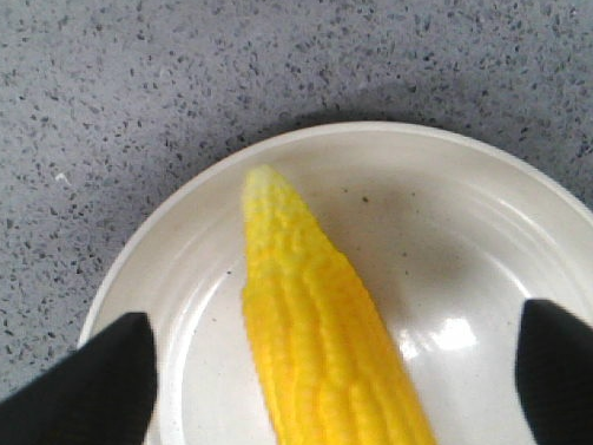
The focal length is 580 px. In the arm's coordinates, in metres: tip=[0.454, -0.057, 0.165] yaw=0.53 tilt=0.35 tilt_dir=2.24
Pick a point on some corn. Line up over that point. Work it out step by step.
Corn: pixel (347, 417)
Going straight down, the gripper lands at: (337, 303)
Error right in the picture ~ 0.003 m
Error up in the picture ~ -0.026 m
Picture right, in the arm's axes = (cos(yaw), sin(yaw)) = (cos(0.53), sin(0.53)) = (0.863, 0.506)
Picture up, in the arm's axes = (-sin(yaw), cos(yaw)) = (-0.506, 0.863)
Move = error right * picture right + error up * picture up = 0.003 * (0.863, 0.506) + (-0.026) * (-0.506, 0.863) = (0.016, -0.021) m
New position = tip + move = (0.454, -0.057) + (0.016, -0.021) = (0.470, -0.078) m
Distance to move = sqrt(0.016**2 + (-0.021)**2) = 0.026 m
Lined up before the move (within 0.02 m)? 0.026 >= 0.02, so no
